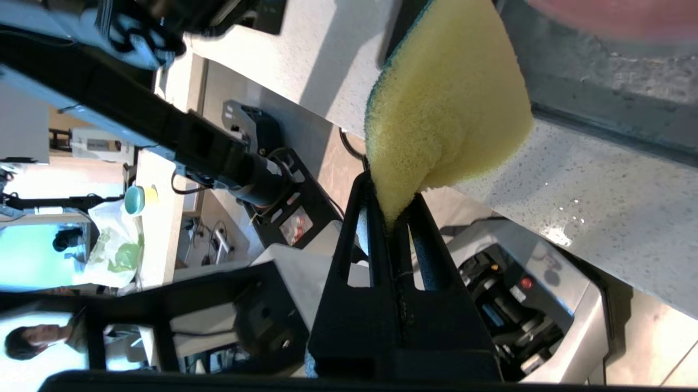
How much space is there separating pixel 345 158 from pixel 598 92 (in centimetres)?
161.2

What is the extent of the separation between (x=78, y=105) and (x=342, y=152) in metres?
1.547

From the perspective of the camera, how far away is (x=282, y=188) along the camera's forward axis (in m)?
0.649

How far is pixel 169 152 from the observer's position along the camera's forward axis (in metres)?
0.490

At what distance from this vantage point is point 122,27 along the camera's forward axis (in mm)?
301

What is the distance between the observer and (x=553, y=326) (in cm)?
95.6

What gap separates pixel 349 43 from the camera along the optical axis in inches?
21.17

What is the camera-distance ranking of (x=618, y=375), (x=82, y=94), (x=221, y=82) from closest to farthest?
1. (x=82, y=94)
2. (x=618, y=375)
3. (x=221, y=82)

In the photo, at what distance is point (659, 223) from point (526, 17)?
224mm

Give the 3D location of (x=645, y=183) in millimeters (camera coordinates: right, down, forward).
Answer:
(236, -11, 277)

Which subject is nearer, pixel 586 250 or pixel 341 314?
pixel 341 314

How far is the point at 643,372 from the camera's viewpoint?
965mm

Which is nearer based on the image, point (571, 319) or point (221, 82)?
point (571, 319)

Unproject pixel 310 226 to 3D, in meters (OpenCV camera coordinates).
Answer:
(-0.069, 0.051, 0.611)

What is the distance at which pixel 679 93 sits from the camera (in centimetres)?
26.9

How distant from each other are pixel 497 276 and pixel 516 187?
0.786 meters

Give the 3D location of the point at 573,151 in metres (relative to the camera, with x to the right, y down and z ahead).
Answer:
(0.202, -0.041, 0.314)

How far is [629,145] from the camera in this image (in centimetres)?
28.7

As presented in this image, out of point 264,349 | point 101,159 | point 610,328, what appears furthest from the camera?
point 101,159

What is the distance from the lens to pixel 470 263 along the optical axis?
1.083 m

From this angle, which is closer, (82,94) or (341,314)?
(341,314)

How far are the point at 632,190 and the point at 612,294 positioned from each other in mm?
962

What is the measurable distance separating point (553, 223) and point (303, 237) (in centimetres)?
39.2
